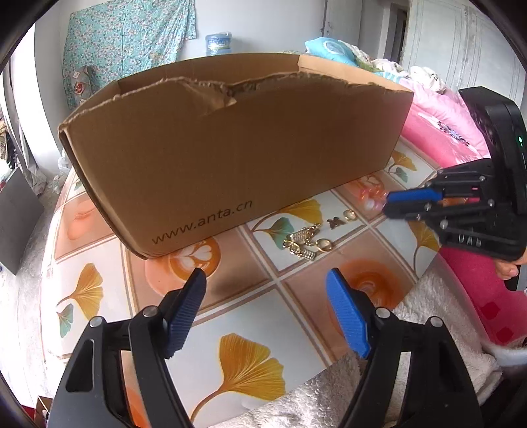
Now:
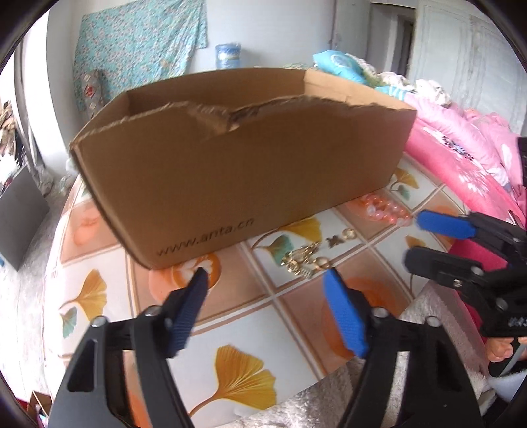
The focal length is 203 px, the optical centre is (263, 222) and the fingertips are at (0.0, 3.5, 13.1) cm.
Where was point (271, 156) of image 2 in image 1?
[270, 135]
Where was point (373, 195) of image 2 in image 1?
[371, 176]
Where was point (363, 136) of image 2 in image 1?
[362, 116]
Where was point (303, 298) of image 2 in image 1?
[307, 281]
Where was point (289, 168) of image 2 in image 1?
[287, 147]
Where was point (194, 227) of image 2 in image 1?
[191, 212]
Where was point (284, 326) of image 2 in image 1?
[289, 311]
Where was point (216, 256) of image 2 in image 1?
[215, 240]
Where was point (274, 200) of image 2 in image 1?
[273, 180]
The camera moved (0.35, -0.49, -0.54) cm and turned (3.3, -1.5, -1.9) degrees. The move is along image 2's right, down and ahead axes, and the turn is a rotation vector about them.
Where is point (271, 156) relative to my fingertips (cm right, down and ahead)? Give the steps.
Same point in image 1: (270, 135)
Lens distortion: small
Corrected for the turn = (270, 135) rotated by (-3.3, 1.5, 1.9) degrees = (278, 149)
Shift in x = 278 - 271 = 7 px, too small to triangulate
Estimated depth ≈ 11.8 cm
Right of the camera = (x - centre x) * depth / focal length = (271 - 263) * 11.8 / 203 = 0.5 cm
Down from the camera = (y - centre y) * depth / focal length = (156 - 222) * 11.8 / 203 = -3.8 cm
From the fingertips = (right, down, depth) - fingertips = (0.5, -3.8, 11.8) - (0.0, 3.5, 13.1) = (0.5, -7.3, -1.3) cm
Is that point where the fingertips would close? no
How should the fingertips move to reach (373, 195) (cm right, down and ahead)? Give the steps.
Same point in image 1: (371, 176)
Lens distortion: too large to triangulate
Estimated depth ≈ 21.5 cm
Right of the camera ≈ 13.0 cm
Down from the camera ≈ -3.2 cm
From the fingertips = (right, down, depth) - fingertips = (13.0, -3.2, 21.5) - (0.0, 3.5, 13.1) = (13.0, -6.7, 8.4) cm
Is that point where the fingertips would close? no
